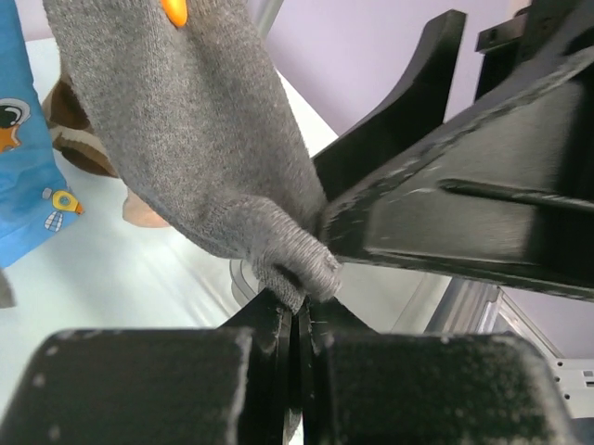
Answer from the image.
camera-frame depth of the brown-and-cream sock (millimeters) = 337
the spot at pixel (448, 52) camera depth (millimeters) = 173
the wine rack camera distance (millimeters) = no wine rack in view
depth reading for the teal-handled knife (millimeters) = teal-handled knife not visible
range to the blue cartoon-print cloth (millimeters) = 330
